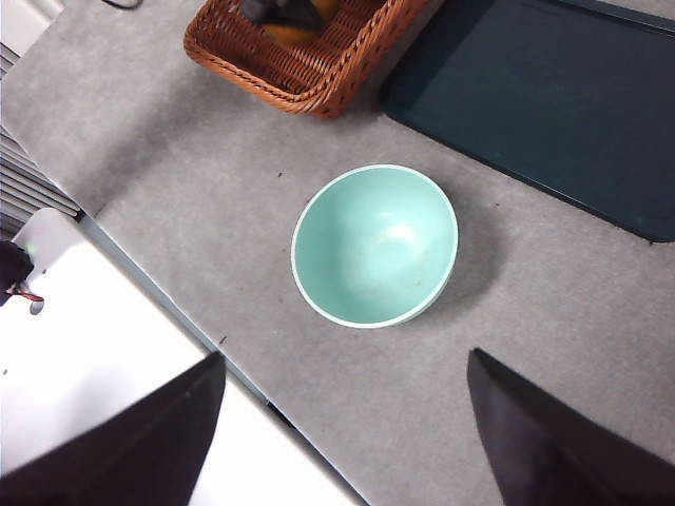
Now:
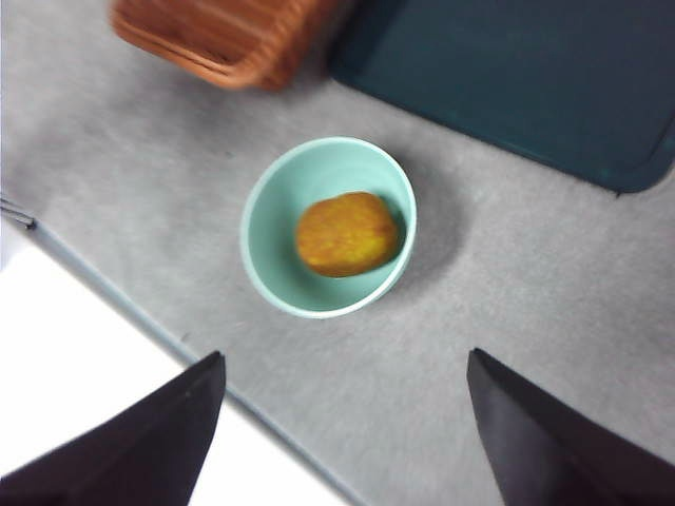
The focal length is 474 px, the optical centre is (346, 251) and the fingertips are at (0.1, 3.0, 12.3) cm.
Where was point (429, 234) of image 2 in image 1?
[466, 263]
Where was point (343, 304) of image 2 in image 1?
[378, 319]
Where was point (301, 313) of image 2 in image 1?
[339, 324]
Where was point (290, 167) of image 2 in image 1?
[340, 188]
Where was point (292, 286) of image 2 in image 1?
[331, 298]
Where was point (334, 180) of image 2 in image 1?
[381, 204]
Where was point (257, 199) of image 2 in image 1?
[306, 216]
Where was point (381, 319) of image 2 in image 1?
[413, 340]
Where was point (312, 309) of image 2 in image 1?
[349, 320]
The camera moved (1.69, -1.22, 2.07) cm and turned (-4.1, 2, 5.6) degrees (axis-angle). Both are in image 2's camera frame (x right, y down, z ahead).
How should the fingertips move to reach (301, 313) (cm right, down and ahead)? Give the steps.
In image 1: (339, 324)
Lens distortion: small
Corrected for the turn = (339, 324) rotated by (4.1, -2, -5.6) degrees = (328, 291)
Shift in x = 328 - 301 = 27 px
Pixels from centre = 328 - 346 = -18 px
Depth = (focal length × move right - pixels from centre × move ahead) / shift = (474 × 1.69 - (-18) × 2.07) / 27 = (801.06 - (-37.26)) / 27 = 838.32 / 27 = 31.0 cm
Right of the camera = (x - centre x) × depth / focal length = (301 - 346) × 31.0 / 474 = -2.9 cm
Down from the camera = (y - centre y) × depth / focal length = (313 - 251) × 31.0 / 474 = 4.1 cm
Offset = (right, down, depth) - fingertips = (-2.9, 4.1, 31.0) - (0.1, 3.0, 12.3) = (-3.0, 1.1, 18.7) cm
Between the fingers? no
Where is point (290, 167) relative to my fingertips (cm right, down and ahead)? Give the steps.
In image 1: (340, 188)
Lens distortion: small
Corrected for the turn = (340, 188) rotated by (4.1, -2, -5.6) degrees = (315, 155)
Shift in x = 315 - 290 = 25 px
Pixels from centre = 315 - 346 = -31 px
Depth = (focal length × move right - pixels from centre × move ahead) / shift = (474 × 1.69 - (-31) × 2.07) / 25 = (801.06 - (-64.17)) / 25 = 865.23 / 25 = 34.6 cm
Right of the camera = (x - centre x) × depth / focal length = (290 - 346) × 34.6 / 474 = -4.1 cm
Down from the camera = (y - centre y) × depth / focal length = (167 - 251) × 34.6 / 474 = -6.1 cm
Offset = (right, down, depth) - fingertips = (-4.1, -6.1, 34.6) - (0.1, 3.0, 12.3) = (-4.2, -9.1, 22.3) cm
Between the fingers? no
